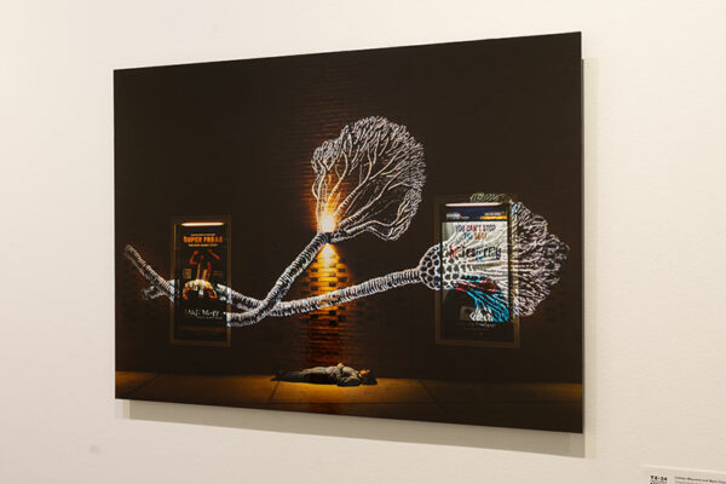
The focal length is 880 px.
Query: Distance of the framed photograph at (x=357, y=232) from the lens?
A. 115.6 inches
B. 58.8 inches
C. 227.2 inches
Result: B
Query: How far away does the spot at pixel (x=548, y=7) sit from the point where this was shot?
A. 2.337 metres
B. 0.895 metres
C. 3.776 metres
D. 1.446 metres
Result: D
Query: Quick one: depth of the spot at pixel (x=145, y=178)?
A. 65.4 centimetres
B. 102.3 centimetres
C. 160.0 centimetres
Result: C
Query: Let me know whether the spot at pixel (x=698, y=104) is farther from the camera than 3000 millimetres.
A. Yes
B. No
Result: B
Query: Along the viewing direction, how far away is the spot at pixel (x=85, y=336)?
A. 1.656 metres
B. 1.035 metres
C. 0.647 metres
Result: A
